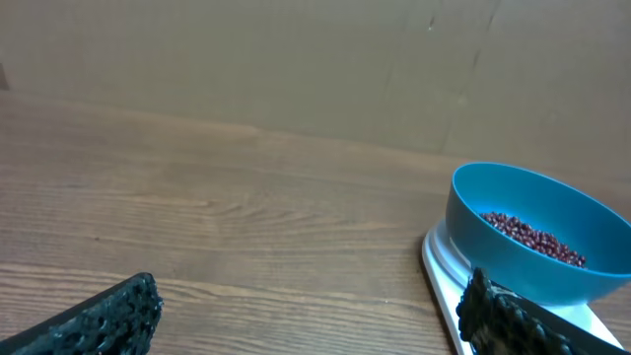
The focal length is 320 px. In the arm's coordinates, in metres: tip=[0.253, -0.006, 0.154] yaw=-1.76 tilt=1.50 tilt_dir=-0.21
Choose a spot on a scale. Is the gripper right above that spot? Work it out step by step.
Scale: at (448, 265)
Where the gripper would land: below the image
Error right in the image ≈ 0.157 m
Error up in the image ≈ 0.164 m
Image right, in the arm's axes = (cos(yaw), sin(yaw)) = (cos(-1.76), sin(-1.76)) = (-0.188, -0.982)
Image up, in the arm's axes = (-sin(yaw), cos(yaw)) = (0.982, -0.188)
Move = error right × image right + error up × image up = 0.157 × (-0.188, -0.982) + 0.164 × (0.982, -0.188) = (0.132, -0.185) m
New position = tip + move = (0.253, -0.006) + (0.132, -0.185) = (0.385, -0.191) m
Distance to move = √(0.132² + (-0.185)²) = 0.227 m
Lined up (within 0.02 m)? 0.227 ≥ 0.02, so no
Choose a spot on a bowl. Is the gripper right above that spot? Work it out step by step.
Bowl: at (494, 187)
Where the gripper would land: below the image
Error right in the image ≈ 0.231 m
Error up in the image ≈ 0.256 m
Image right, in the arm's axes = (cos(yaw), sin(yaw)) = (cos(-1.76), sin(-1.76)) = (-0.188, -0.982)
Image up, in the arm's axes = (-sin(yaw), cos(yaw)) = (0.982, -0.188)
Move = error right × image right + error up × image up = 0.231 × (-0.188, -0.982) + 0.256 × (0.982, -0.188) = (0.208, -0.275) m
New position = tip + move = (0.253, -0.006) + (0.208, -0.275) = (0.461, -0.281) m
Distance to move = √(0.208² + (-0.275)²) = 0.345 m
Lined up (within 0.02 m)? 0.345 ≥ 0.02, so no
